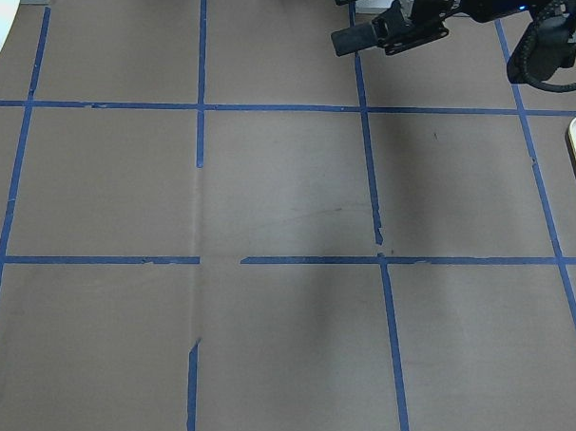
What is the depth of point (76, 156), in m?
0.917
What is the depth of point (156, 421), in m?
0.748
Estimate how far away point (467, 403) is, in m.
0.777
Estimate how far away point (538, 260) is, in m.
0.870
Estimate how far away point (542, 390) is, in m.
0.792
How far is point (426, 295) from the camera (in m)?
0.840
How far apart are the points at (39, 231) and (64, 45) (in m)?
0.311
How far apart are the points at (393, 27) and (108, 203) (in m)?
0.480
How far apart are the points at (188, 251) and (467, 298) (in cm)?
36.1
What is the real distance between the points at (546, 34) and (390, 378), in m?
0.474
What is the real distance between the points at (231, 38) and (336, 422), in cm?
58.0
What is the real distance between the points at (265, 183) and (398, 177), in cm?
19.0
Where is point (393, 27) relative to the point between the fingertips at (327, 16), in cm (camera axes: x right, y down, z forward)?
5.9, 0.3, 2.7
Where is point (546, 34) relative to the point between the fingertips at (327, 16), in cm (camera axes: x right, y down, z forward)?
15.0, 2.7, -6.5
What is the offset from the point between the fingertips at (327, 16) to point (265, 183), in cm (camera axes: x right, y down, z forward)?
-4.3, 14.9, 36.8
